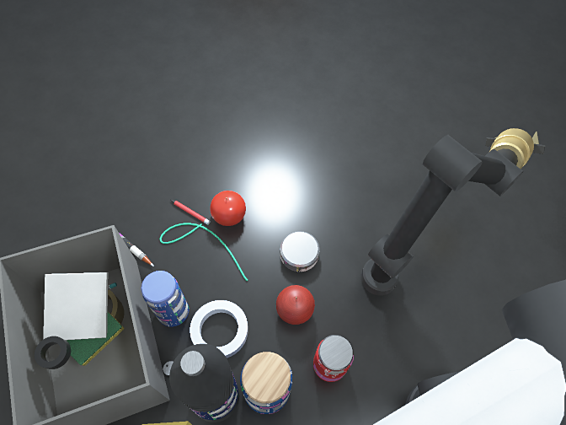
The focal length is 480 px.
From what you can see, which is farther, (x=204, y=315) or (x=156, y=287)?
(x=204, y=315)

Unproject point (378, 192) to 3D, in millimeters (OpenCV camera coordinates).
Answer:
(230, -48, 1146)

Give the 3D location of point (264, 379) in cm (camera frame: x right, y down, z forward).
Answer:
(-3.0, 27.8, 80.8)

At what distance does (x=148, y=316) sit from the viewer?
0.98 metres

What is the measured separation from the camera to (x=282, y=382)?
2.643 ft

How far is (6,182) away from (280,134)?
2.127ft

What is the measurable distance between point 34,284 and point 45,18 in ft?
2.75

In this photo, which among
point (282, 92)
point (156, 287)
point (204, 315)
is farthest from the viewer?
point (282, 92)

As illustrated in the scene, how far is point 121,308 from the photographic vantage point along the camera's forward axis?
97.9 centimetres

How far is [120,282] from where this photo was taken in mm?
1024

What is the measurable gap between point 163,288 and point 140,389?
172 mm

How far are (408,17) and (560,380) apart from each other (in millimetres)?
1307

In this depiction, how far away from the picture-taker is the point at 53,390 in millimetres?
918

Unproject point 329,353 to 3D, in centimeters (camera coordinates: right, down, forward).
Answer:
(8.4, 25.1, 85.5)

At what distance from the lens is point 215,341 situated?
0.97 m

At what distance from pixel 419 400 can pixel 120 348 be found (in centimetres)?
69.9

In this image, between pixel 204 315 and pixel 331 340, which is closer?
pixel 331 340

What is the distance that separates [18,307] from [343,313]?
610 mm

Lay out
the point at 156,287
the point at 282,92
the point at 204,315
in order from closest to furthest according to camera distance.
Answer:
the point at 156,287, the point at 204,315, the point at 282,92

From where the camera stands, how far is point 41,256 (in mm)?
900

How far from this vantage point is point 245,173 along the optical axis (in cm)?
116.5

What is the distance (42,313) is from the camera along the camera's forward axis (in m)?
0.98
